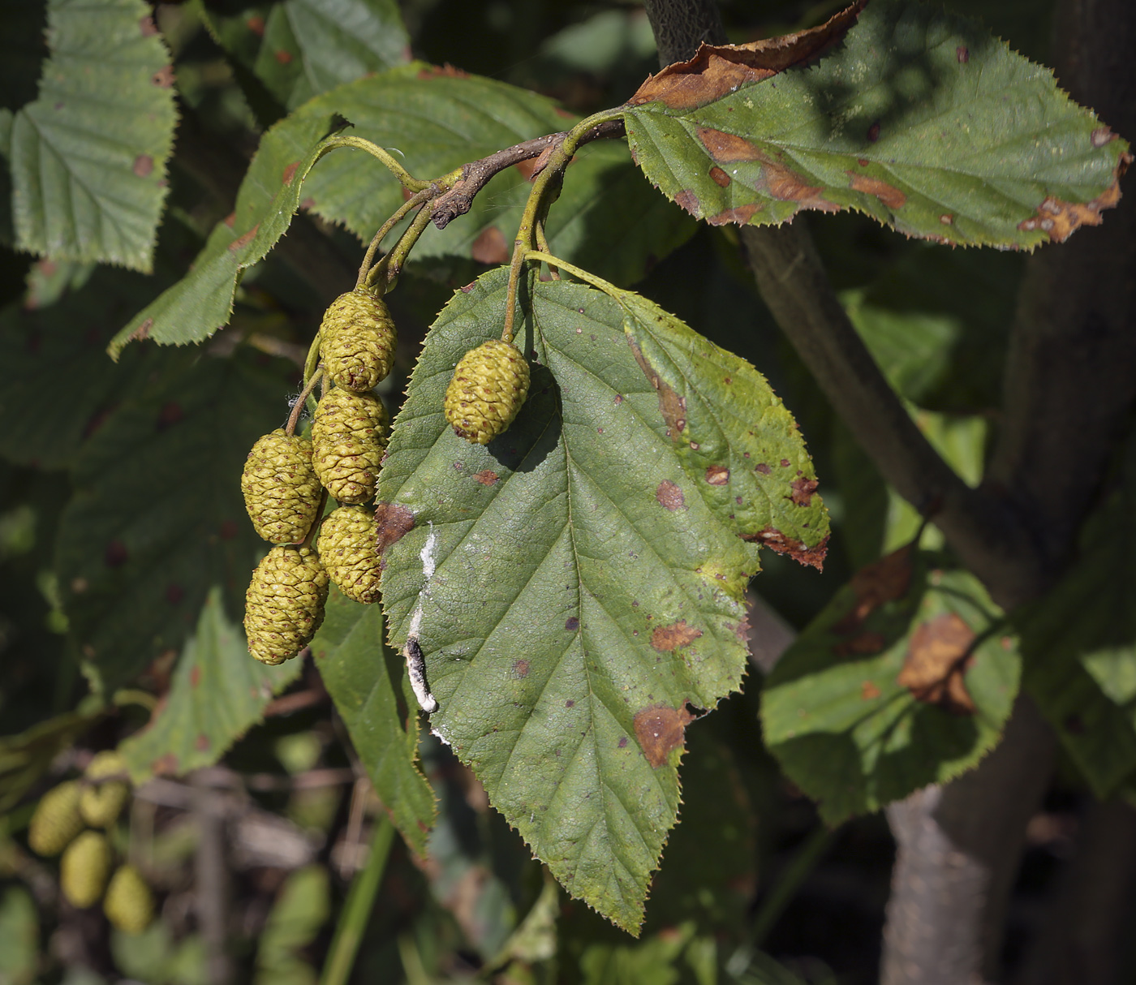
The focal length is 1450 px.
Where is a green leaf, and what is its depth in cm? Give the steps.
Pixel: (579, 567)
Edges: (575, 894), (579, 286)
Size in pixels = sqrt((579 - 575)**2 + (894 - 286)**2) = 608 px
Physical size ~ 7.7 cm
Distance = focal length * physical size / size in pixels = 1450 * 7.7 / 608 = 18.4 cm
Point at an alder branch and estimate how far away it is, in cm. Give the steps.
Pixel: (508, 161)
Edges: (431, 208), (619, 119)
Size in pixels = sqrt((619 - 431)**2 + (208 - 119)**2) = 208 px
Physical size ~ 2.5 cm
Distance = focal length * physical size / size in pixels = 1450 * 2.5 / 208 = 17.4 cm
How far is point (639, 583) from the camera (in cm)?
18.5
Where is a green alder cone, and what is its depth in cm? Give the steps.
Pixel: (284, 604)
Edges: (267, 663), (300, 548)
Size in pixels = sqrt((300 - 267)**2 + (663 - 548)**2) = 120 px
Physical size ~ 1.5 cm
Distance = focal length * physical size / size in pixels = 1450 * 1.5 / 120 = 18.1 cm
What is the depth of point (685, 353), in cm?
18.0
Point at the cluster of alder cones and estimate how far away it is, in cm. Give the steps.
Pixel: (346, 471)
Edges: (247, 638), (486, 342)
Size in pixels = sqrt((486 - 247)**2 + (638 - 342)**2) = 380 px
Physical size ~ 4.8 cm
Distance = focal length * physical size / size in pixels = 1450 * 4.8 / 380 = 18.3 cm
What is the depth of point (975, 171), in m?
0.181
